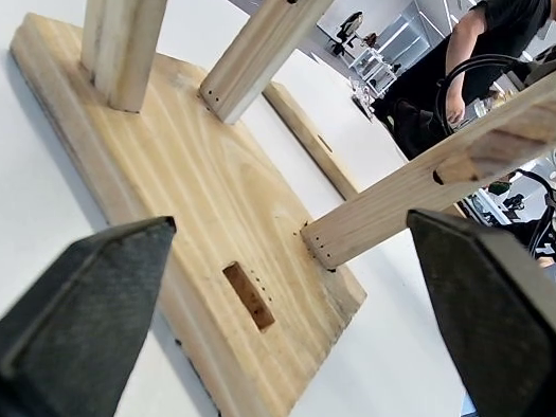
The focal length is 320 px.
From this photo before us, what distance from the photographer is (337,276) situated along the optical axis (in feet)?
0.799

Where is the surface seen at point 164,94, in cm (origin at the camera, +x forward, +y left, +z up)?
(21.9, 7.7, 7.8)

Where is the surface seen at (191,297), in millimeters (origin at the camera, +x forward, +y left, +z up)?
(140, 38, -39)

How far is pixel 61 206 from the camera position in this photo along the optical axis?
15.3 centimetres

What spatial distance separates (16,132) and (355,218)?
200 millimetres

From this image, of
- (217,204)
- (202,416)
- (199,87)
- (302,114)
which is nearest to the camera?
(202,416)

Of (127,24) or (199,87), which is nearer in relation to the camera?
(127,24)

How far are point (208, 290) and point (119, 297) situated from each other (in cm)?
7.5

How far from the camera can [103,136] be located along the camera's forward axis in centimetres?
15.5

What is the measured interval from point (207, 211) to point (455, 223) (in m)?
0.129

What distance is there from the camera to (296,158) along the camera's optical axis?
0.391m

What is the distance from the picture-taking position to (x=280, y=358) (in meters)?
0.152

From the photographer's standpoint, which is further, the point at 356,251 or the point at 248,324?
the point at 356,251

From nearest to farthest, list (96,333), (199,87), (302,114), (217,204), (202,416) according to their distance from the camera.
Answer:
(96,333) < (202,416) < (217,204) < (199,87) < (302,114)

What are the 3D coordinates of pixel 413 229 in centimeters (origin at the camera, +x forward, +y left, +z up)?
(9.4, -4.0, -0.6)

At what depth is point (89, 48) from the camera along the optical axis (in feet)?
0.533

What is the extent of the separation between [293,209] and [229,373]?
14.6 cm

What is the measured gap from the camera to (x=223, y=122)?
0.258 m

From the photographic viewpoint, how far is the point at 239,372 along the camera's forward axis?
0.438ft

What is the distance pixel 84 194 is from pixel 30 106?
0.058m

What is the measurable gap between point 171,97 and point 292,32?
9.6 centimetres

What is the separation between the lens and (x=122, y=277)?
0.071 m
